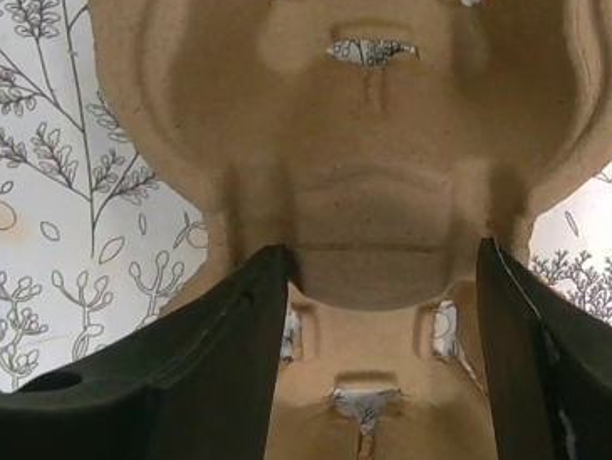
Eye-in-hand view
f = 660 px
Operator: Estimate how far pixel (186, 423) lies from pixel (587, 175) in the physical scene. A rough figure will do. Tell me briefly.
Robot: The distance is about 89 millimeters.
Operator: Depth to pixel (587, 175), please. A rough figure will do. Tell me briefly.
Robot: The depth is 126 millimeters.
Operator: Which one is closer to the lens, pixel (121, 115) or pixel (233, 373), in this image? Tell me briefly.
Robot: Pixel (233, 373) sits closer.
